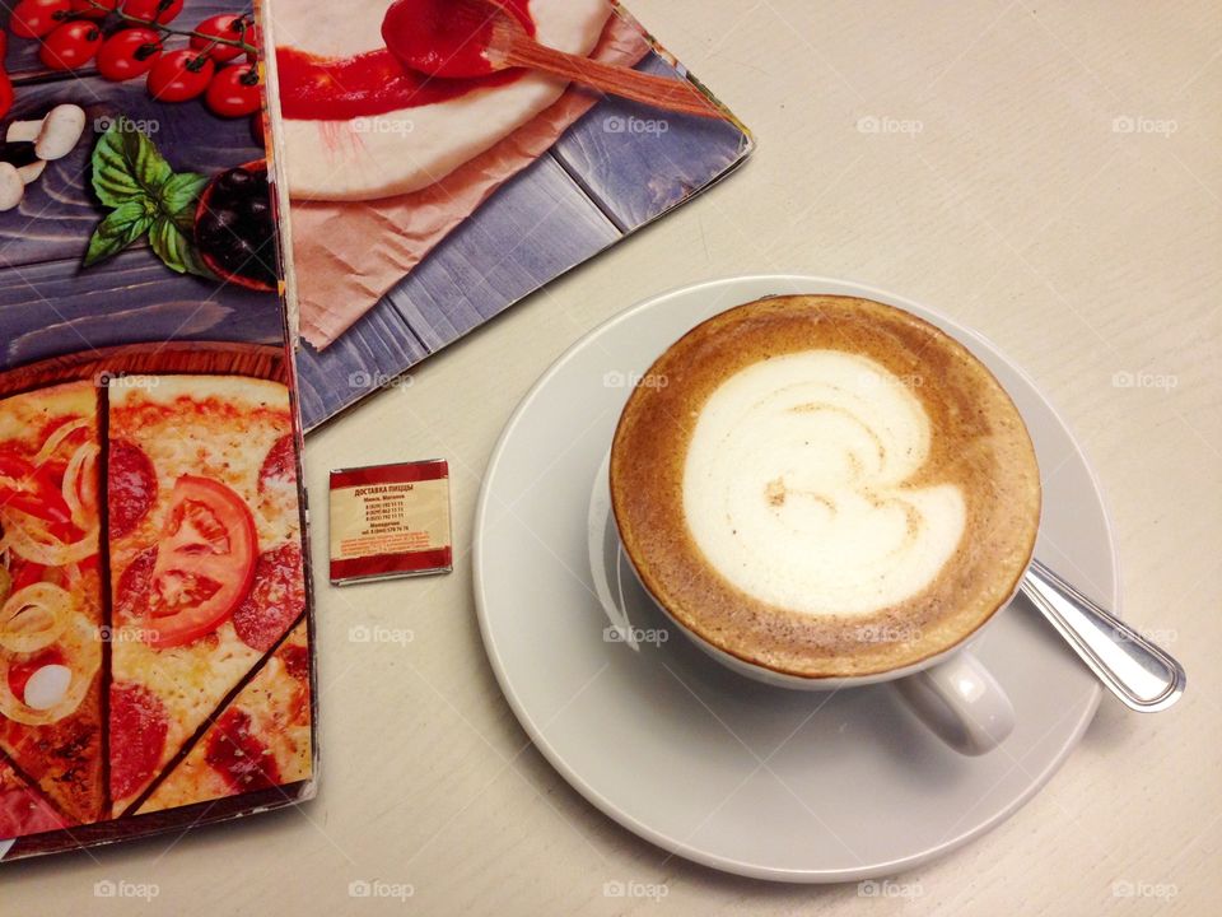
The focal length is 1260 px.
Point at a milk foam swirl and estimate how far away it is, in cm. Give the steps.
Pixel: (819, 485)
Edges: (714, 394), (931, 582)
Size in the image = √((931 - 714)² + (582 - 394)²) = 287 px
Physical size ≈ 6.9 cm
Depth = focal length · physical size / size in the image = 1260 · 6.9 / 287 = 30.3 cm
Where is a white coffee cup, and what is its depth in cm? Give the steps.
Pixel: (922, 689)
Edges: (639, 582), (1013, 716)
Size in the image = √((1013 - 639)² + (716 - 582)²) = 397 px
Physical size ≈ 9.2 cm
Depth = focal length · physical size / size in the image = 1260 · 9.2 / 397 = 29.2 cm
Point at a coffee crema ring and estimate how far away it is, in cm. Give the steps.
Pixel: (825, 487)
Edges: (615, 445), (1035, 529)
Size in the image = √((1035 - 615)² + (529 - 445)²) = 428 px
Physical size ≈ 10.2 cm
Depth = focal length · physical size / size in the image = 1260 · 10.2 / 428 = 30.0 cm
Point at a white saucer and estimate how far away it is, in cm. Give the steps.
Pixel: (723, 720)
Edges: (479, 511), (1039, 786)
Size in the image = √((1039 - 479)² + (786 - 511)²) = 624 px
Physical size ≈ 15.7 cm
Depth = focal length · physical size / size in the image = 1260 · 15.7 / 624 = 31.7 cm
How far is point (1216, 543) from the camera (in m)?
0.36
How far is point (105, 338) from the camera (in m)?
0.36
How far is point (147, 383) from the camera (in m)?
0.36
